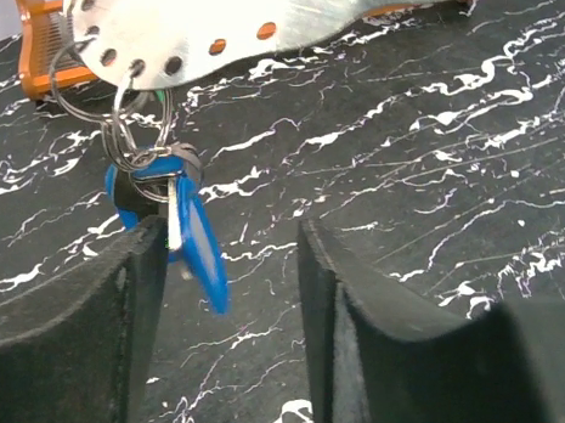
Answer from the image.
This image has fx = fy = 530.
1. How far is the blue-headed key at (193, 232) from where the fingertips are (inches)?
0.8
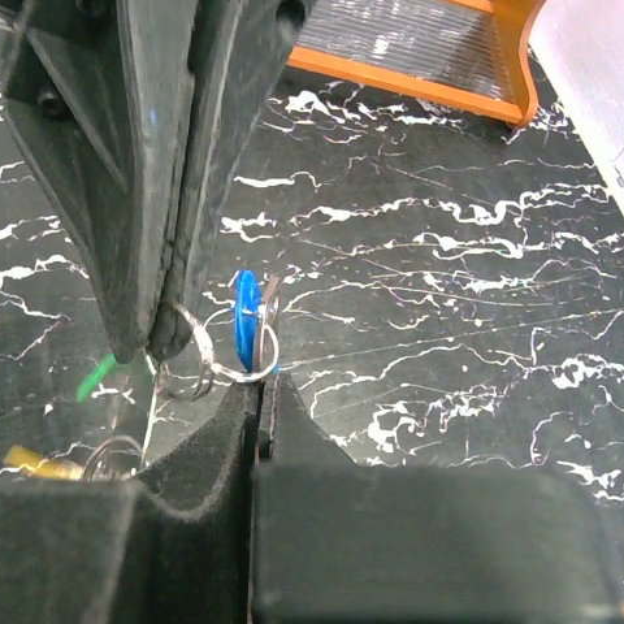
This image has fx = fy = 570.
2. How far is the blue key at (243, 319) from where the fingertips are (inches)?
1.0
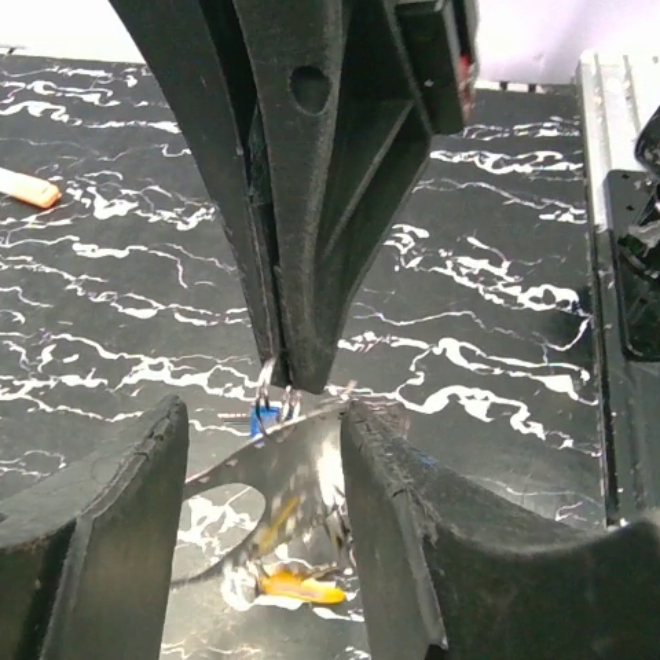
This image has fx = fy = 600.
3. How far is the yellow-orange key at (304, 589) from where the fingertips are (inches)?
9.1
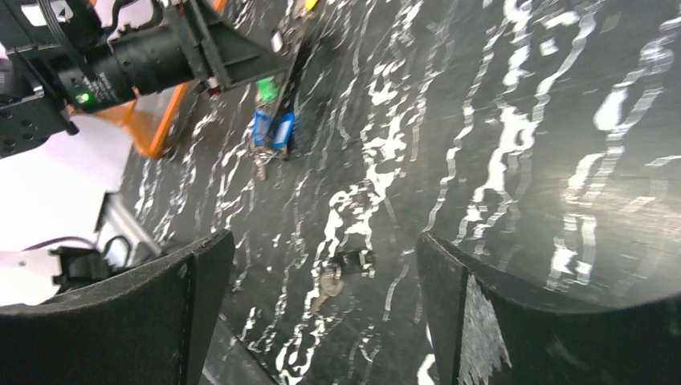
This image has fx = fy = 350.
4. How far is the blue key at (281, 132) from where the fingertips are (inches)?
11.2
